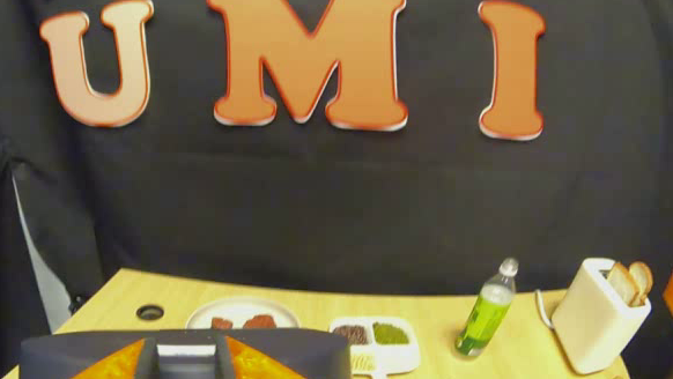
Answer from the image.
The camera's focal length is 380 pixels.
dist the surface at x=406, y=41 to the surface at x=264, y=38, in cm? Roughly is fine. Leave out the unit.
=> 27
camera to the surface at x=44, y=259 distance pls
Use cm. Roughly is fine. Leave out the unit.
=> 89
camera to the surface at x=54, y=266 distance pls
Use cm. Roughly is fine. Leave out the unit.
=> 91
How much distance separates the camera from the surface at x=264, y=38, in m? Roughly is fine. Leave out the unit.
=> 0.63
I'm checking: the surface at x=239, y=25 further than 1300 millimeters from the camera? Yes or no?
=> no
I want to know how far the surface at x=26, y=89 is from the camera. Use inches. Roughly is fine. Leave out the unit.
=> 27
